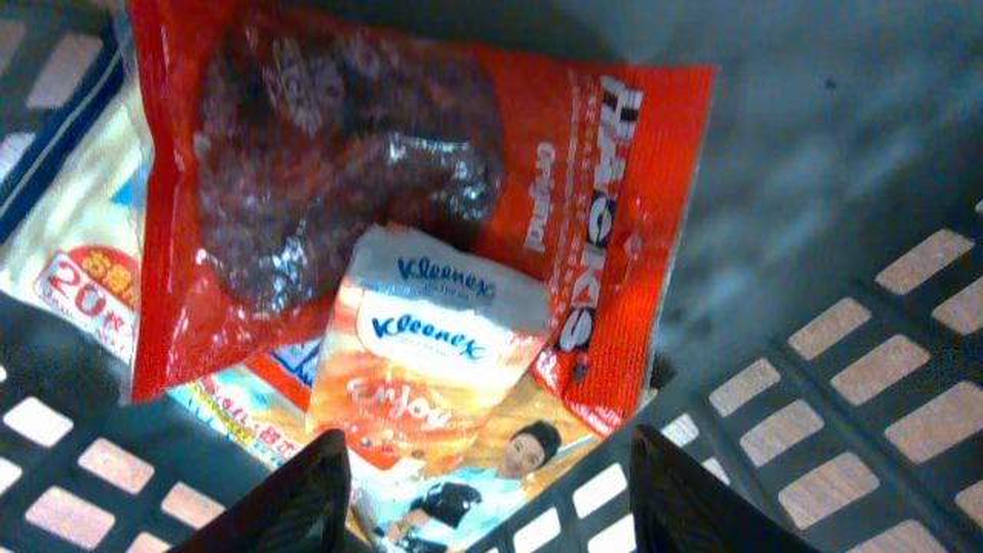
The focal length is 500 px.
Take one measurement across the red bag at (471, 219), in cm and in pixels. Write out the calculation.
True size ≈ 15.1 cm
Edges: (150, 197), (677, 234)
Size in pixels = √((677 - 150)² + (234 - 197)²) = 528 px
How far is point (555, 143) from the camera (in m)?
0.14
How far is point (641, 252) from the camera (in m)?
0.17
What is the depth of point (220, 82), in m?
0.12
